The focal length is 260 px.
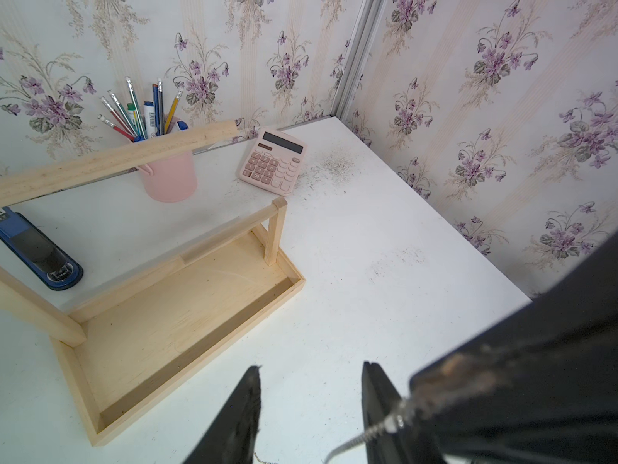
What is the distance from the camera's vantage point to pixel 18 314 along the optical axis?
0.250 meters

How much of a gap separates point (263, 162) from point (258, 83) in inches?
7.06

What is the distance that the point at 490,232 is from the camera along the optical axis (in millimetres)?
653

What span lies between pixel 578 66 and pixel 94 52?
791 mm

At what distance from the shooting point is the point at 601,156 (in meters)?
0.460

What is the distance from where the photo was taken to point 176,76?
0.482 meters

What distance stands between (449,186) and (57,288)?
0.812 meters

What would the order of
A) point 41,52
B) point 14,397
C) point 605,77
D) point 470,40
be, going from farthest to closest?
point 470,40, point 605,77, point 41,52, point 14,397

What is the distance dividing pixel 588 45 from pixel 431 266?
43.9 cm

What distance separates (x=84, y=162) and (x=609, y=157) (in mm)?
763

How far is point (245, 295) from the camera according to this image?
43.0 centimetres

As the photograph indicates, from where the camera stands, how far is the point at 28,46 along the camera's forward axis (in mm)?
344

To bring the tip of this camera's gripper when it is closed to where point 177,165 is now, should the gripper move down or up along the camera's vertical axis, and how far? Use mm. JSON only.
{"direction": "up", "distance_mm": 154}

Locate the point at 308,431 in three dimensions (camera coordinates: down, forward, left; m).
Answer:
(0.250, 0.351, 0.000)

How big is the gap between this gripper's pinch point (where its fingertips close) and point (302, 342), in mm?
337

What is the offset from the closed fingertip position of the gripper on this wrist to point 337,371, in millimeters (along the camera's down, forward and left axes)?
(151, 305, -42)

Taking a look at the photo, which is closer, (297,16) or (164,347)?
(164,347)

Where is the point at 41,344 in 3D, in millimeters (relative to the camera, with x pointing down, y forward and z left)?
(133, 337, 337)

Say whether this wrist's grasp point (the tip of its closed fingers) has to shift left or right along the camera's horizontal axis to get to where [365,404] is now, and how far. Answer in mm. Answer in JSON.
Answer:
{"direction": "right", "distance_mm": 18}

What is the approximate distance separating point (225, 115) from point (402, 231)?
480mm

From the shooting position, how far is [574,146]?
481 millimetres

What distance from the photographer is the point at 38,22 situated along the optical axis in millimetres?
335

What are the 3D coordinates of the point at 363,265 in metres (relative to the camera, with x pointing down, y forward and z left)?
(0.063, 0.520, -0.110)

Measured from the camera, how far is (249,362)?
0.381 m

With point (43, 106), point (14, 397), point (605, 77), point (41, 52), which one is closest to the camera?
point (14, 397)

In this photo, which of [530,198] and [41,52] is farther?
[530,198]

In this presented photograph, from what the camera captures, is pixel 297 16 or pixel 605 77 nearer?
pixel 605 77
